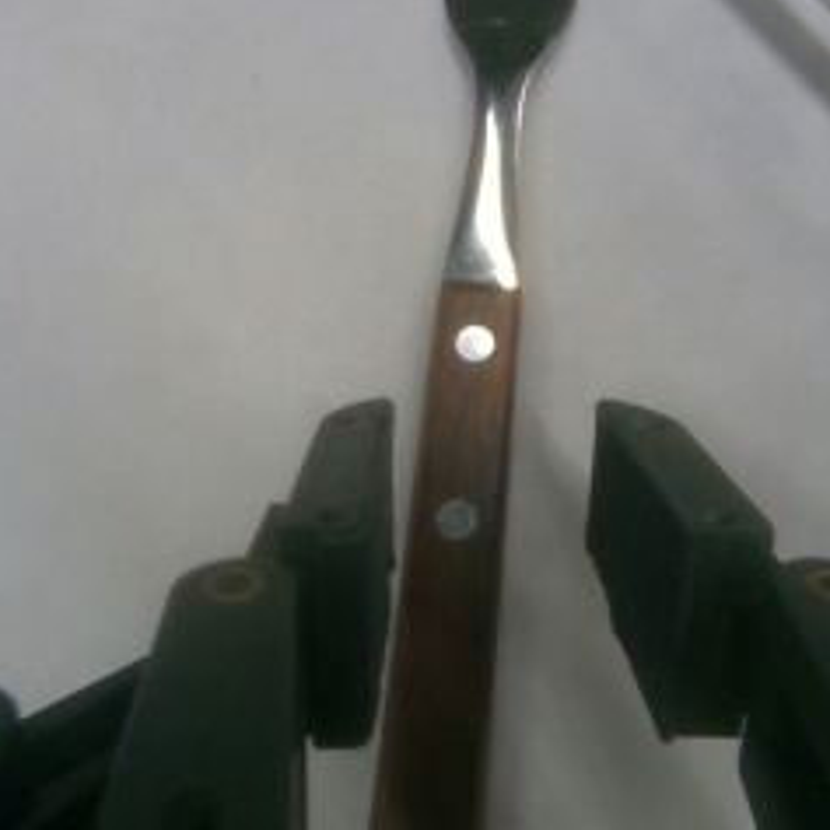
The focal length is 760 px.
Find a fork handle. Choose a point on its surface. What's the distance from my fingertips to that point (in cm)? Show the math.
Where the fingertips would meet: pixel (486, 454), depth ~ 11.2 cm
Fork handle: pixel (439, 698), depth ~ 9.0 cm
Forward = object depth - fingertip depth = 9.0 - 11.2 = -2.2 cm
Right of the fingertips ~ -0.7 cm
Down from the fingertips ~ 2.8 cm
Total distance = sqrt(forward**2 + right**2 + down**2) = sqrt((-2.2)**2 + (-0.7)**2 + 2.8**2) = 3.6 cm
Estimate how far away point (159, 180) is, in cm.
13.6
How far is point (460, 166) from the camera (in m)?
0.134
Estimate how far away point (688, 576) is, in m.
0.069
